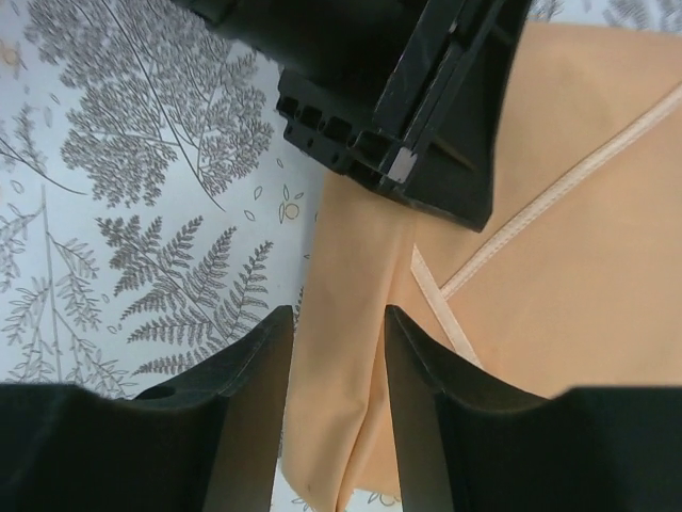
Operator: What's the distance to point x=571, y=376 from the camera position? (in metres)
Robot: 0.219 m
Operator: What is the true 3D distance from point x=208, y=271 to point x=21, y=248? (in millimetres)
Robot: 99 mm
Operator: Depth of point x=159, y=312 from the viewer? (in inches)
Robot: 8.6 in
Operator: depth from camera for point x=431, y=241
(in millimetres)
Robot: 212 mm
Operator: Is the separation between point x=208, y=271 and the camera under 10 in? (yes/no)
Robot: yes
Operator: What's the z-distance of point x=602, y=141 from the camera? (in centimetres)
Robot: 20.6 cm
